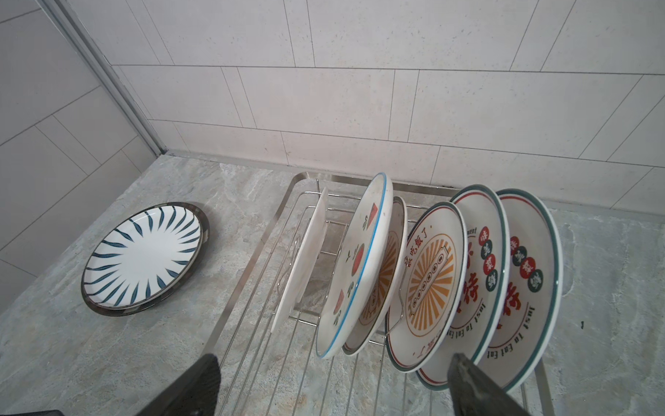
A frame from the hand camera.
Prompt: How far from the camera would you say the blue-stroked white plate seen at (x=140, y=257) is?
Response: 17.3 inches

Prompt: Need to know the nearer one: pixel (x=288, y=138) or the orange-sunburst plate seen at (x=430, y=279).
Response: the orange-sunburst plate seen at (x=430, y=279)

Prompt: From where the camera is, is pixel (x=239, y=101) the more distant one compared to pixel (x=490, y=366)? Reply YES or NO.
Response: YES

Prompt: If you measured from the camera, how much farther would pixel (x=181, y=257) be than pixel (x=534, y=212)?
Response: 8.4 inches

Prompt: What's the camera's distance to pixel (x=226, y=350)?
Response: 13.4 inches

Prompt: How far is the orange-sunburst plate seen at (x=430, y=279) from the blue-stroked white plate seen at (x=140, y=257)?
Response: 19.2 inches

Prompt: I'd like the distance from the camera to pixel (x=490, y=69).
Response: 15.0 inches

